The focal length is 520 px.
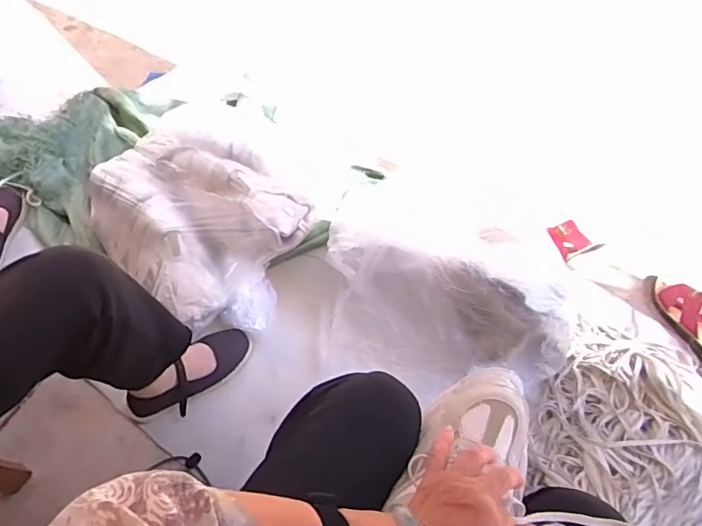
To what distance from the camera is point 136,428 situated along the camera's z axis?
922 millimetres

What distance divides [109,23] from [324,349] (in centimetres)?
122.5

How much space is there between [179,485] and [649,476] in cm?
89.4

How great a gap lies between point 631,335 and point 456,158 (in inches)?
24.31

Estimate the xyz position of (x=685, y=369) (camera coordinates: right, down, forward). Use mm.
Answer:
(707, 226, 1106)

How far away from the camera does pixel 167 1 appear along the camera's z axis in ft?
5.26

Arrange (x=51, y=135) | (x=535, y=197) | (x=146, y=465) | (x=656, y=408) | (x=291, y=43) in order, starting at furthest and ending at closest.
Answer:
1. (x=291, y=43)
2. (x=535, y=197)
3. (x=51, y=135)
4. (x=656, y=408)
5. (x=146, y=465)

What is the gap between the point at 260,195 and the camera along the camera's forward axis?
0.98 m

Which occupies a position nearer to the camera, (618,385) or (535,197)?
(618,385)

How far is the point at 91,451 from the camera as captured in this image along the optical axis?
893 millimetres

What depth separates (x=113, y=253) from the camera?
3.231 ft

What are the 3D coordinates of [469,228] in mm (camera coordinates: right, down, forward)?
(256, -74, 1129)

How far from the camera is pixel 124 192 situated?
3.123ft

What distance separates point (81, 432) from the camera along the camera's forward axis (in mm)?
902

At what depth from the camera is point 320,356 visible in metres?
1.00

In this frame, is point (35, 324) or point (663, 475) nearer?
point (35, 324)

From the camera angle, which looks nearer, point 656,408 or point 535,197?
point 656,408

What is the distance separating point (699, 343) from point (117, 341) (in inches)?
47.39

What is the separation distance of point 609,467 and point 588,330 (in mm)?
319

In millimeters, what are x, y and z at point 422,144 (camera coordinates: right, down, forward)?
(197, -328, 1446)

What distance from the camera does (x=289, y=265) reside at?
1.15m

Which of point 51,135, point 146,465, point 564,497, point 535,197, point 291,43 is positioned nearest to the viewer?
point 564,497

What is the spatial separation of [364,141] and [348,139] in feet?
0.14
